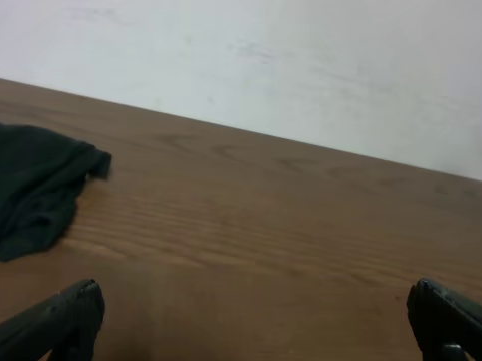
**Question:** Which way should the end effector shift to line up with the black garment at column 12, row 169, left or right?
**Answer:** left

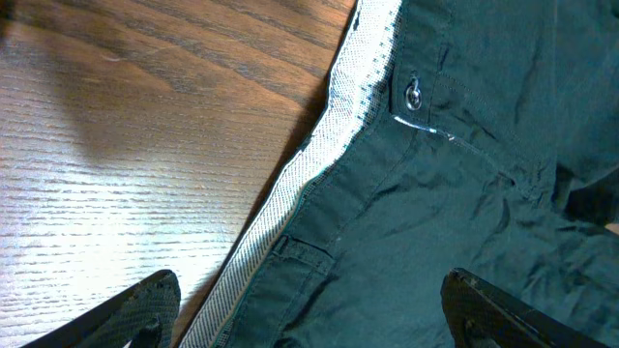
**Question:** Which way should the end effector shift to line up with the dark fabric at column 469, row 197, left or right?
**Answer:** right

